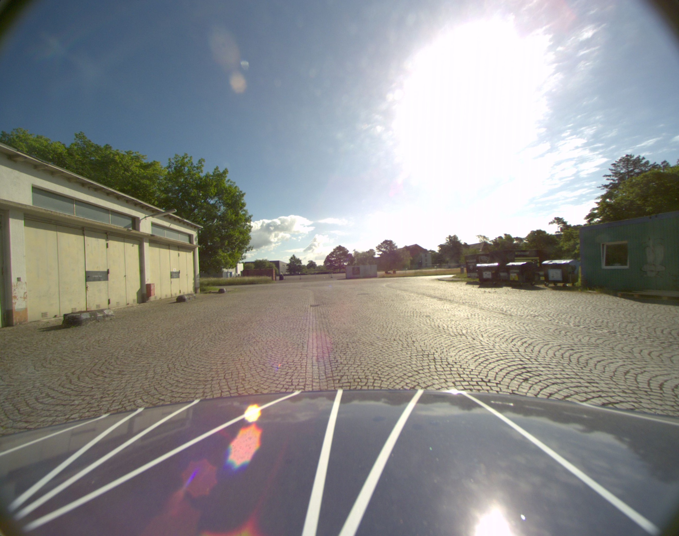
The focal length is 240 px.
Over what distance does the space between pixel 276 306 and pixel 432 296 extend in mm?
8436

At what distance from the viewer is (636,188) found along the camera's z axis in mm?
24680

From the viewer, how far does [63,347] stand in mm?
5795

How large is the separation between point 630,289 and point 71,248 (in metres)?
23.0

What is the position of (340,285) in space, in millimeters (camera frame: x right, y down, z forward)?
(-83, 1605, 25412)

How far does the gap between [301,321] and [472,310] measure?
635 cm

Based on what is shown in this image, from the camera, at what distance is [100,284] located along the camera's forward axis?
35.7 feet

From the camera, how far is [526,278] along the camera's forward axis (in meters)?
14.0

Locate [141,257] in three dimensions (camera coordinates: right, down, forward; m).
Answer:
(-11.28, -0.73, 13.48)

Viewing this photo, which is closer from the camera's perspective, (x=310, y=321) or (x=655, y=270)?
(x=310, y=321)

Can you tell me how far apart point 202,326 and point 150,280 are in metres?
9.47

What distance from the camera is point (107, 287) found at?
11.2 metres

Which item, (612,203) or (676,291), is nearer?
(676,291)

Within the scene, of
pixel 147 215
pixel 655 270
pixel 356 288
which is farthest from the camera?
pixel 356 288

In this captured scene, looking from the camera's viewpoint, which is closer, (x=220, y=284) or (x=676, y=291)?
(x=676, y=291)

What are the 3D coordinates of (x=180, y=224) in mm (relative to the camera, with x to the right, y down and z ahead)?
(-11676, -3341, 17372)

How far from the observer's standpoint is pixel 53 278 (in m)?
8.94

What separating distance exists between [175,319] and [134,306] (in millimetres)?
6111

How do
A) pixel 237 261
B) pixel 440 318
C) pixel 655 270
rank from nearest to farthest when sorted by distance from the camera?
1. pixel 440 318
2. pixel 655 270
3. pixel 237 261

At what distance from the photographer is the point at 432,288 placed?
55.3 ft

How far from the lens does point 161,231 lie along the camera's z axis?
15475 millimetres

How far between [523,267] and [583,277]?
9.53ft

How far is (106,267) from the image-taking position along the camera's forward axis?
11.2 meters
